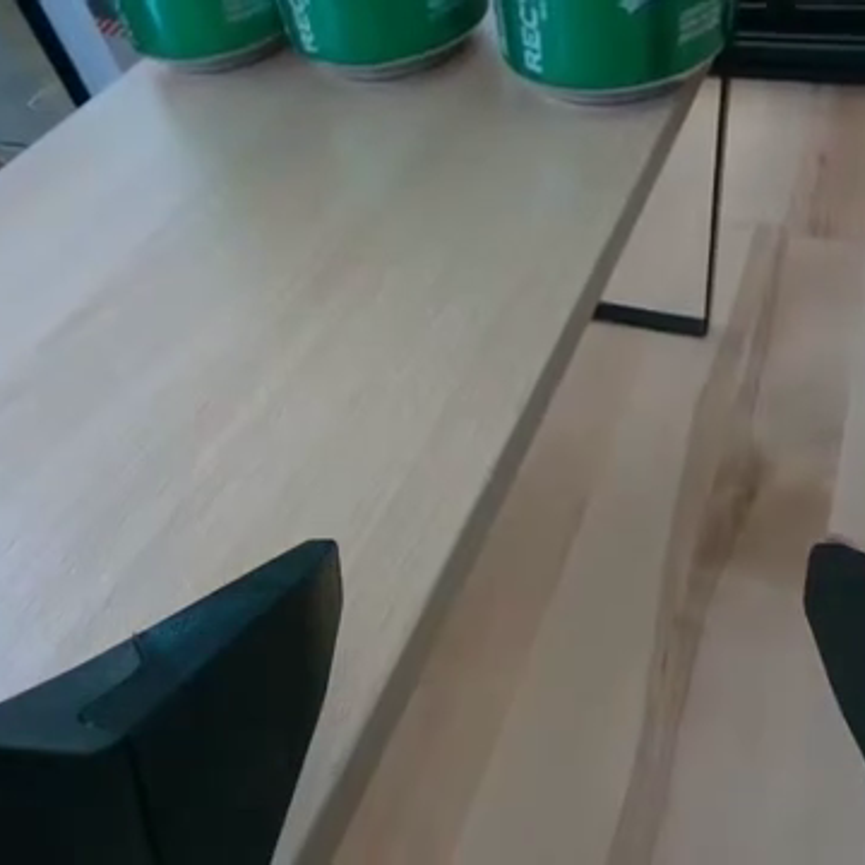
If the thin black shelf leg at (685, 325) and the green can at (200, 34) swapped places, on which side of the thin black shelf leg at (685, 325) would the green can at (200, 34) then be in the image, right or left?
Right.
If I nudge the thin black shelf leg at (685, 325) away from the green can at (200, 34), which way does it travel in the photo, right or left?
Right.
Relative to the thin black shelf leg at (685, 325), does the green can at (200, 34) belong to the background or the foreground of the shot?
The foreground.
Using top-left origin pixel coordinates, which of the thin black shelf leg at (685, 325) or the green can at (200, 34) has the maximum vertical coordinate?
The thin black shelf leg.
